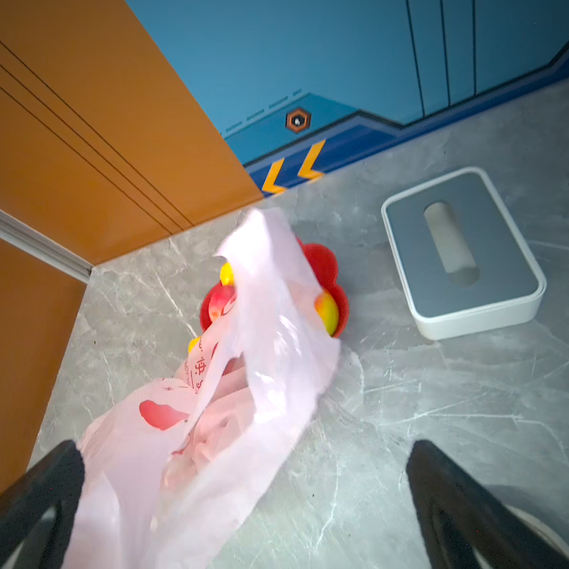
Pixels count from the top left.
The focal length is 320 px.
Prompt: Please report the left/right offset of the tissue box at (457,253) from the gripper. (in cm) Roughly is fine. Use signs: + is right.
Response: +24

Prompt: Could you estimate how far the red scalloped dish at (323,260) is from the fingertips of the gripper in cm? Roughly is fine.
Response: 41

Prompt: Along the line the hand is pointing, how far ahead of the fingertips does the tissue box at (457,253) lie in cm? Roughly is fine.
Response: 28

